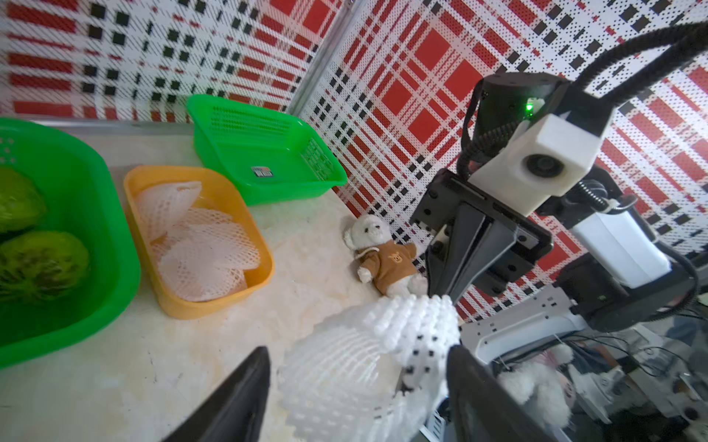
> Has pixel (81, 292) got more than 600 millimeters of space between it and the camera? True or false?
false
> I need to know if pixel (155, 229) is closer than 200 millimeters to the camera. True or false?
false
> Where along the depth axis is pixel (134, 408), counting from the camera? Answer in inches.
about 10.9 inches
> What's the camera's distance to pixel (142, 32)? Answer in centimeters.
about 44.2 centimeters
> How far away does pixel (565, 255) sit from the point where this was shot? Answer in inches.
about 26.0 inches
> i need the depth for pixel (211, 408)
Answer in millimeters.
about 64 millimeters
